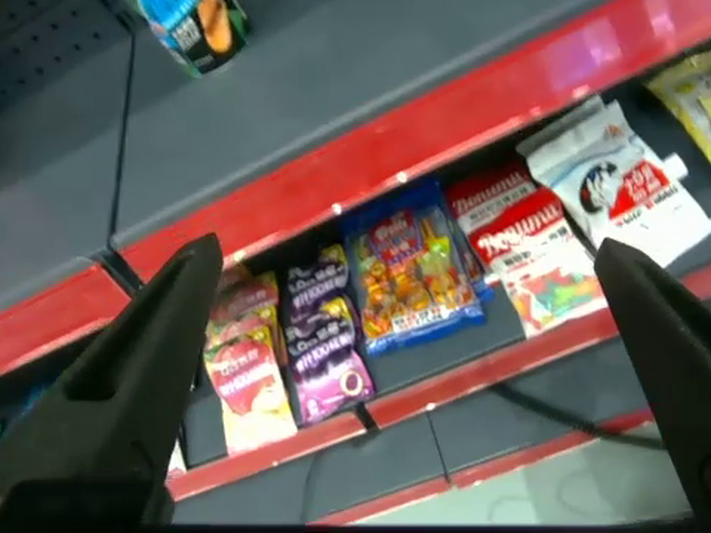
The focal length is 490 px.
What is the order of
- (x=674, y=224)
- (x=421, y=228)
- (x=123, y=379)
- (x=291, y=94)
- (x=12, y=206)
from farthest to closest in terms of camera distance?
(x=421, y=228)
(x=674, y=224)
(x=12, y=206)
(x=291, y=94)
(x=123, y=379)

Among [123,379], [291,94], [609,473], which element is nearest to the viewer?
[123,379]

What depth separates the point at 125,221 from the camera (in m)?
0.335

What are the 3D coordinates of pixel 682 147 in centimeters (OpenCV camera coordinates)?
(43.0, -15.7, 62.6)

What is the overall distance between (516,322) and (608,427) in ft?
1.425

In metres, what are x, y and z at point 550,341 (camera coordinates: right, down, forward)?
(0.241, 0.093, 0.592)

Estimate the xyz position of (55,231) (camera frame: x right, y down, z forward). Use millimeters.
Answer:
(-222, -25, 371)

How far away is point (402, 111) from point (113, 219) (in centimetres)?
21.3

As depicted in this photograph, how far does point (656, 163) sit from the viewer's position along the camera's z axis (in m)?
0.589

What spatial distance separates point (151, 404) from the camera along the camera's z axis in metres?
0.088

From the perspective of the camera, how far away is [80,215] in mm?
367

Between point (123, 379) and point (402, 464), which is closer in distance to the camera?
point (123, 379)

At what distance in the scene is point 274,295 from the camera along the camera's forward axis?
0.766 m

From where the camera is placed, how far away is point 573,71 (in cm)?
26.3

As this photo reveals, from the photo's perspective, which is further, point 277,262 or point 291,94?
point 277,262

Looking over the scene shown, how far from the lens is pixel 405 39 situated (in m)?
0.301

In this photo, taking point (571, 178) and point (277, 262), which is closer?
point (571, 178)

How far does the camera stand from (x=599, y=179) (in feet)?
1.974

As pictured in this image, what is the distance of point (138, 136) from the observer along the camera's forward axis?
1.276ft

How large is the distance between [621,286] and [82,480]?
0.115 metres

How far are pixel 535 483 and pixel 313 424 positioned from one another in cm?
54.2

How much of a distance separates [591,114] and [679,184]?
14.8 centimetres
